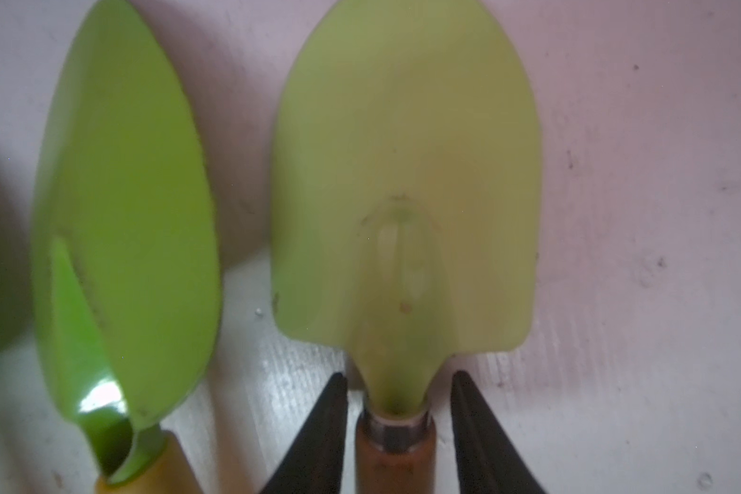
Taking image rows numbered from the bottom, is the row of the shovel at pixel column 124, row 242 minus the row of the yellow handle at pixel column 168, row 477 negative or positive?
positive

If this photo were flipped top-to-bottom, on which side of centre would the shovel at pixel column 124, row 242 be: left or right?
left

